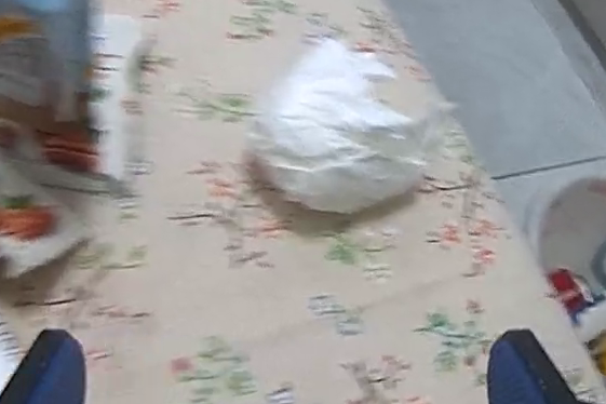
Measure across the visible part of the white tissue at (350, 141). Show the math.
True span ≈ 7.5 cm
Edges: (277, 84), (410, 188)
Apparent span = sqrt((410 - 277)^2 + (188 - 84)^2) = 169 px
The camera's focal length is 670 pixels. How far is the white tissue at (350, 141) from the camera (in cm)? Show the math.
Distance from the camera = focal length * true span / apparent span = 670 * 7.5 / 169 = 29.7 cm
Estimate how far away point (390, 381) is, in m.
0.269
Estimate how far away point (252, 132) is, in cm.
32.1
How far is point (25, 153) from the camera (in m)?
0.276
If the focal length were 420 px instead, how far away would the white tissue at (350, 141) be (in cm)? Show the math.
Distance from the camera = focal length * true span / apparent span = 420 * 7.5 / 169 = 18.6 cm
